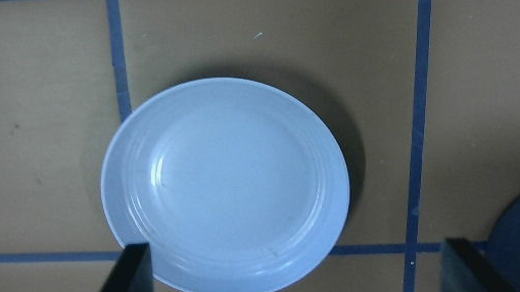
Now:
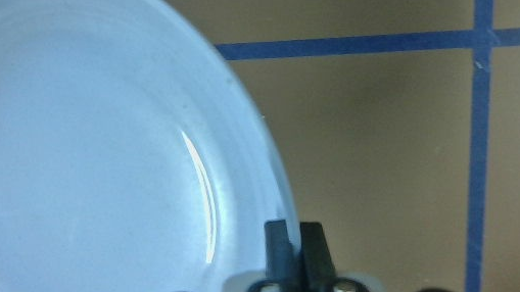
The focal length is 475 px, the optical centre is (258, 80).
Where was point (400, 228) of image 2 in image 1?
[364, 119]
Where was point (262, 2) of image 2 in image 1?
out of view
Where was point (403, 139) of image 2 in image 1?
[367, 49]
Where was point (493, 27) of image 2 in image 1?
out of view
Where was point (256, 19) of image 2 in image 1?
out of view
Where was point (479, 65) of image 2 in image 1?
out of view
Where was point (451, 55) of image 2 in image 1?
out of view
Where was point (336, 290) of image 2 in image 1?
on the gripper
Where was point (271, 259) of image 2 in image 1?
on the gripper
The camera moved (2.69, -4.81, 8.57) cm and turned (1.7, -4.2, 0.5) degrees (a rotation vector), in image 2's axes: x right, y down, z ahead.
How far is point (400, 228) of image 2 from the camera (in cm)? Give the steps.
Same point in image 1: (364, 119)
Lens distortion: small
Corrected for the turn = (364, 119) rotated by (-1.7, 4.2, -0.5) degrees = (402, 133)
Shift in y = 133 − 228 = -95 px
Pixels from centre = 133 − 80 = 53 px
Depth = (focal length × move down − pixels from centre × move ahead) / shift = (475 × (-4.81) − 53 × 8.57) / (-95) = (-2284.75 − 454.21) / (-95) = -2738.96 / (-95) = 28.8 cm
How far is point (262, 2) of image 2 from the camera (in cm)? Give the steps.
Same point in image 1: out of view, so can't triangulate
Depth by eye ≈ 26.6 cm
